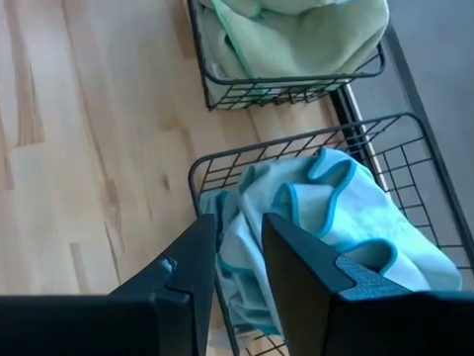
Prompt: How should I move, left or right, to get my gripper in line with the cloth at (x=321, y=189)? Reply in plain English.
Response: Horizontally, the cloth at (x=321, y=189) is offset from the gripper to the right.

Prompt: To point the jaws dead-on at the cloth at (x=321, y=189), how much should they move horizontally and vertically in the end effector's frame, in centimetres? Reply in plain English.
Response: The in-plane displacement from the gripper axis to the cloth at (x=321, y=189) amounts to 9.5 cm right and 6.8 cm down.

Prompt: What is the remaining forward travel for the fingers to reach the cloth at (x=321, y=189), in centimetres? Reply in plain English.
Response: Along the gripper's pointing direction, the cloth at (x=321, y=189) lies ahead of the fingertips by 20.1 cm.

